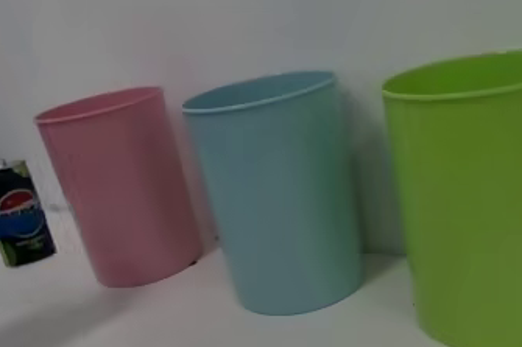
From one end to the other, the pink bin at x=120, y=182 is roughly 11 in.
The true width of the pink bin at x=120, y=182 is 6 in.
The pink bin at x=120, y=182 sits 28 in from the camera.
